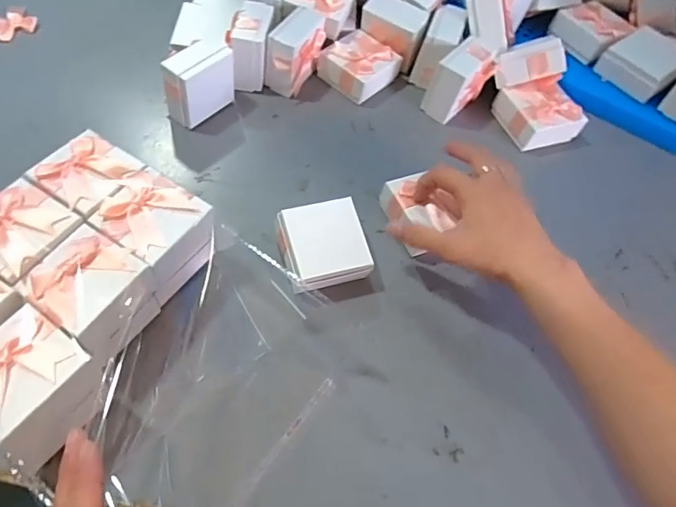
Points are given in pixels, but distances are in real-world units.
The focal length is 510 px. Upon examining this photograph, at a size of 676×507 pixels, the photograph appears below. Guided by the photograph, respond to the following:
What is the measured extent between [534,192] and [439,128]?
127mm

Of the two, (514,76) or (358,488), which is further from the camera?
(514,76)

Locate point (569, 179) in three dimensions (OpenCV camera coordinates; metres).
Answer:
(0.255, -0.084, 0.605)

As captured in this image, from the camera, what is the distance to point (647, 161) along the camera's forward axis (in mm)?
614

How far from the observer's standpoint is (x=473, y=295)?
49.4 centimetres

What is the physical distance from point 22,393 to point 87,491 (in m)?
0.082

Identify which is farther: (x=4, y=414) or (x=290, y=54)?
(x=290, y=54)

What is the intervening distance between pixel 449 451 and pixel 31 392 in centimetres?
30.7

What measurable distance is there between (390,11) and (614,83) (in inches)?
11.34

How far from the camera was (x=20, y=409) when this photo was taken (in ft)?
0.955

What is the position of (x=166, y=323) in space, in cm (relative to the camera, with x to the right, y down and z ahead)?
(-14.6, 6.0, 42.0)

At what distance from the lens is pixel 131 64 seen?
22.61 inches

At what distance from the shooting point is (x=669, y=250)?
55.9 centimetres

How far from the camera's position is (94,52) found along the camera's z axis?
582mm

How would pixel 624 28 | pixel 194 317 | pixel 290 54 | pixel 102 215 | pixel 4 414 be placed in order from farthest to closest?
pixel 624 28, pixel 290 54, pixel 194 317, pixel 102 215, pixel 4 414

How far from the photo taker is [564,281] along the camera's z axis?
1.302 feet

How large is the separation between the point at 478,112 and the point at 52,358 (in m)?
0.529

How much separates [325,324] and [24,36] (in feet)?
1.704

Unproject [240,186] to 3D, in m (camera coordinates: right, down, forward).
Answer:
(-0.102, -0.070, 0.517)

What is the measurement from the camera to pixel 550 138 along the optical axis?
602 mm

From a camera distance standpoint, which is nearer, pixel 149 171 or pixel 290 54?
pixel 149 171

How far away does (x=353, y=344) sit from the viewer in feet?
1.427

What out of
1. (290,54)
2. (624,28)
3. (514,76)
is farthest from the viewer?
(624,28)
